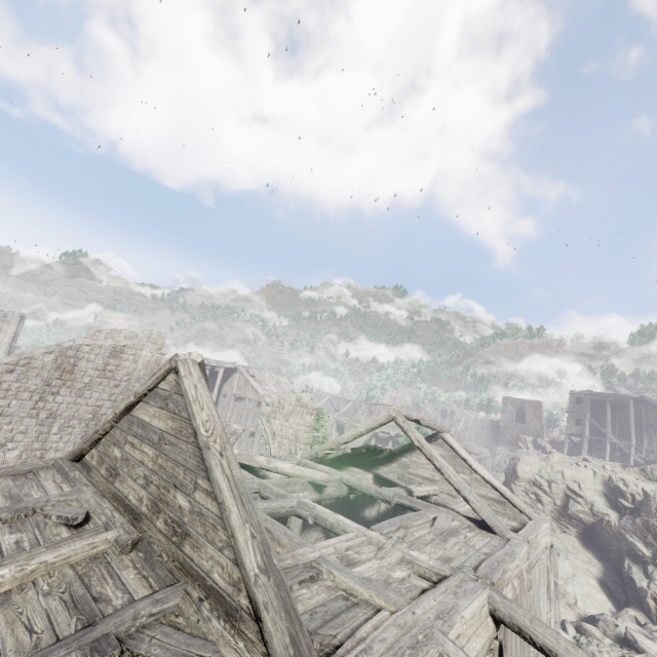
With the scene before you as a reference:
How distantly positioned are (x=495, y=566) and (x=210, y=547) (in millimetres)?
6496

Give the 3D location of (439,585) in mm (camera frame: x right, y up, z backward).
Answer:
(1993, -4602, -5879)

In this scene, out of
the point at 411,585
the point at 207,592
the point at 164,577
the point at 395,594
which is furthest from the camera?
the point at 411,585

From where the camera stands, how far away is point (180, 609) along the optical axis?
4.27m

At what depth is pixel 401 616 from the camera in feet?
15.7

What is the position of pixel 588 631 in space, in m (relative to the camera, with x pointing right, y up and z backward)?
(10.66, -12.42, -13.45)

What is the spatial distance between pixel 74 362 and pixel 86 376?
117 cm

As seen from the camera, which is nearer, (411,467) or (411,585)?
(411,585)

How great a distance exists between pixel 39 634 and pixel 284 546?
152 inches

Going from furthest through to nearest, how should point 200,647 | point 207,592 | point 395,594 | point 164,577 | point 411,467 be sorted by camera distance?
point 411,467, point 395,594, point 164,577, point 207,592, point 200,647

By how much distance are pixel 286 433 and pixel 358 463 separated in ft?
13.8

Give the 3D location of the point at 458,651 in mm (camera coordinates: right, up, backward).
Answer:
(1745, -4338, -4414)

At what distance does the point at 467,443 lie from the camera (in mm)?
41062

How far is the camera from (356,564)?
21.7 ft

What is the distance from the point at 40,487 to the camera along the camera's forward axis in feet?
23.7

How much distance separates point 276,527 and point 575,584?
58.2 ft

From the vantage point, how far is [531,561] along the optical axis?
9641 millimetres

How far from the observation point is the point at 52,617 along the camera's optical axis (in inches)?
155

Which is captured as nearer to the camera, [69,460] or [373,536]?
[373,536]

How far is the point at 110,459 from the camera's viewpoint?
7.25 metres

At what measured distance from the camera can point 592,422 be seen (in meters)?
41.4

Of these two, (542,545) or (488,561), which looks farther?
(542,545)

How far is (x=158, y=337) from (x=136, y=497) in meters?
21.2
